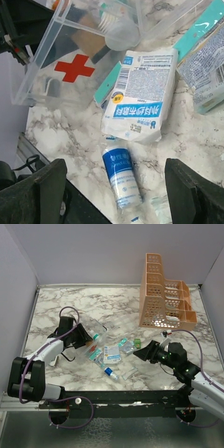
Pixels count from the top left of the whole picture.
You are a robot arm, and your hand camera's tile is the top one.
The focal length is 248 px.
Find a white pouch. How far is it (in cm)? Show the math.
Pixel: (141, 94)
Opposite edges: (128, 140), (154, 51)
Apparent size = sqrt((154 - 128)**2 + (140 - 51)**2) = 93 px
Physical size ~ 10.9 cm
Distance from the camera = focal length * physical size / apparent size = 248 * 10.9 / 93 = 29.1 cm
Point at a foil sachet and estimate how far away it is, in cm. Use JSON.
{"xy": [214, 59], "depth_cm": 22.1}
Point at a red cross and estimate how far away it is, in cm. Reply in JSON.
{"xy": [74, 67], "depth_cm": 35.9}
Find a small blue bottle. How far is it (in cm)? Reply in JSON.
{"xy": [122, 177], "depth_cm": 30.9}
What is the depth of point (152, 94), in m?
0.284
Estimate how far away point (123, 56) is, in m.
0.362
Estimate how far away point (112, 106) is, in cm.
32.3
